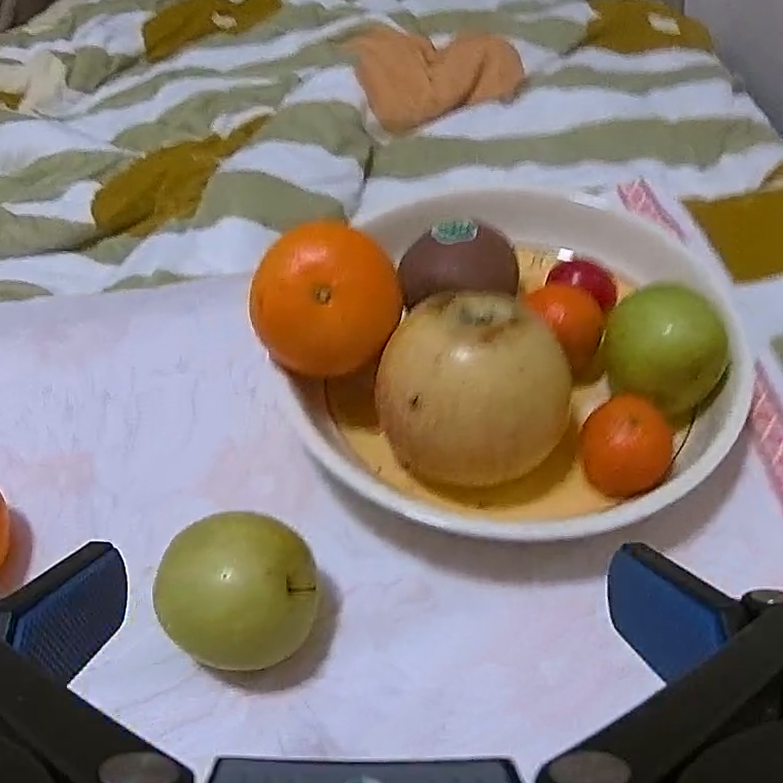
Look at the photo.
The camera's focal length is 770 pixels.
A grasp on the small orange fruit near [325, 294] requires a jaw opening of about 5.7 cm.
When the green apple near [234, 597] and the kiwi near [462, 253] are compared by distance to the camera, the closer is the green apple.
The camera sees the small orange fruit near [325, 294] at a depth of 27.6 cm.
